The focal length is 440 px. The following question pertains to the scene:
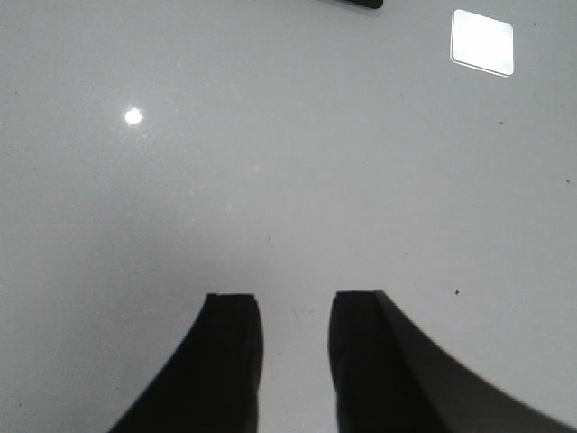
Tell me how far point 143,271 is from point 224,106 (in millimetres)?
149

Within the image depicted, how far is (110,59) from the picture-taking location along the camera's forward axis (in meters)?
0.364

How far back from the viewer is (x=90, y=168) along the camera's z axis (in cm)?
32.6

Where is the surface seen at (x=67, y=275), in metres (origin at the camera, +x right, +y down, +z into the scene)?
(-0.145, 0.046, 0.296)

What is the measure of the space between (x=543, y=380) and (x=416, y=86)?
262 mm

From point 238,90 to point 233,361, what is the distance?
1.051 feet

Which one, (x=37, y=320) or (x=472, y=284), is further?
(x=472, y=284)

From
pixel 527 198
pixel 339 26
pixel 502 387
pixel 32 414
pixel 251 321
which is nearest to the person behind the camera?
pixel 251 321

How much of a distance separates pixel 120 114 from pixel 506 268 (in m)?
0.329

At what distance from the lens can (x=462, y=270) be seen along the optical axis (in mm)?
351

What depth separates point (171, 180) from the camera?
33.4cm

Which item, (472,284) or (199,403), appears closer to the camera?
(199,403)

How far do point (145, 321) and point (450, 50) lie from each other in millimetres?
370

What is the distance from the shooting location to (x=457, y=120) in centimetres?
40.6

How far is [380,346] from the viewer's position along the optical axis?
8.6cm

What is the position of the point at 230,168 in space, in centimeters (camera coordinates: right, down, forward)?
(-4.3, -3.0, 34.7)

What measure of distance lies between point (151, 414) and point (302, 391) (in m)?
0.245

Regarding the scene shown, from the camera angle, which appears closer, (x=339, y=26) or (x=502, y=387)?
(x=502, y=387)

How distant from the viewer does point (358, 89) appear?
39.9cm

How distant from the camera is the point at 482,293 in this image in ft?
1.136

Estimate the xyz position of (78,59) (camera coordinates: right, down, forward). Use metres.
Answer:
(-0.165, -0.117, 0.358)

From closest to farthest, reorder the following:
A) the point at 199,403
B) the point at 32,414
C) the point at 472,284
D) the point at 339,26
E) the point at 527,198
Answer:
the point at 199,403 < the point at 32,414 < the point at 472,284 < the point at 527,198 < the point at 339,26

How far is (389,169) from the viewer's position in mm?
373
